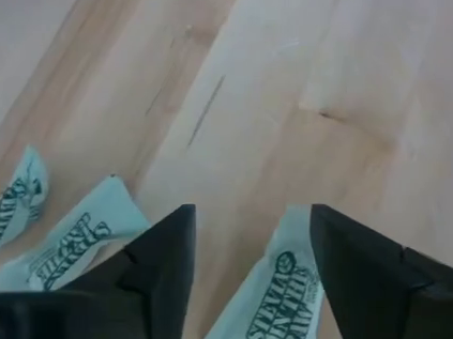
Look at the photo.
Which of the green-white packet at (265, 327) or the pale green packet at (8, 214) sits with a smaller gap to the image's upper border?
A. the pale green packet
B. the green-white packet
A.
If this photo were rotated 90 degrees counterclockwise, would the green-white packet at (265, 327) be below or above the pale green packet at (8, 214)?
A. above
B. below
A.
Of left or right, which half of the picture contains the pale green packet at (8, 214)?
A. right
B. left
B.
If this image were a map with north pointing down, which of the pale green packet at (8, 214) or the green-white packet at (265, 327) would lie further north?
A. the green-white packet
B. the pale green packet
A.
